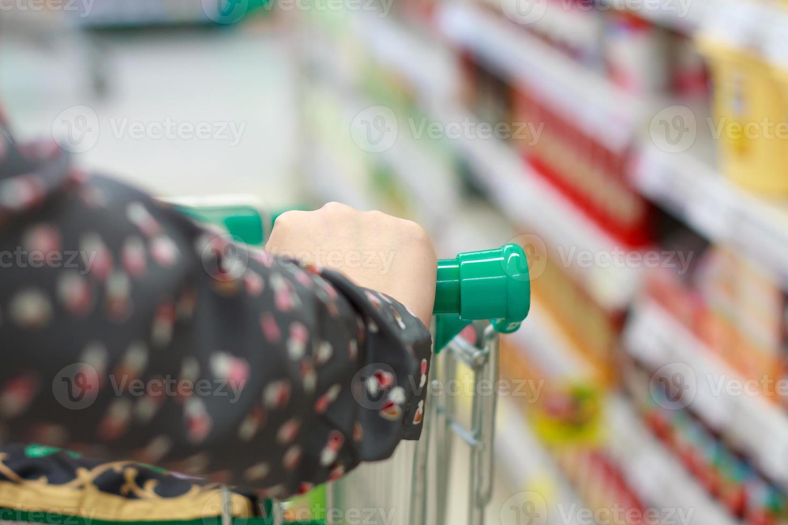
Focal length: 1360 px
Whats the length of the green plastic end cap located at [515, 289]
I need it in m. About 0.047 meters
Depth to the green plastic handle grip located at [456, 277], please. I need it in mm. About 754 millimeters
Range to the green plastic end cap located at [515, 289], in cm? About 74.5 centimeters
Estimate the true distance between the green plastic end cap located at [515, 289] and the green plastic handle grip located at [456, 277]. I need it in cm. About 3.3 centimeters
